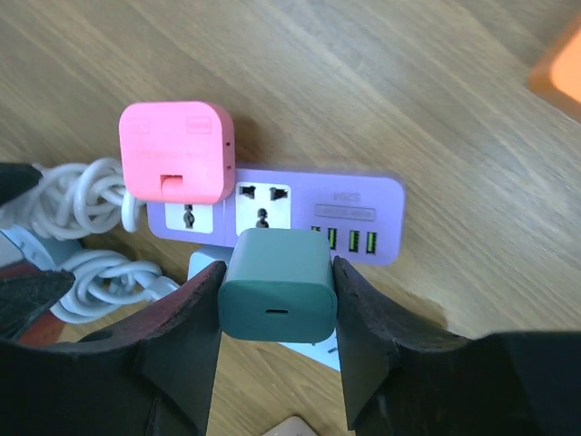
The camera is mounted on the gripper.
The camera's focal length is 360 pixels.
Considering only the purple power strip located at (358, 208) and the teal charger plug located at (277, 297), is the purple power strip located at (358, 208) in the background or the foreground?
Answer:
The background
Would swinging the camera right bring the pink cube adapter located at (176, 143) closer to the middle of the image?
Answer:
No
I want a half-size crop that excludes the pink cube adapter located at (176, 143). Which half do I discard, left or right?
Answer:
Left
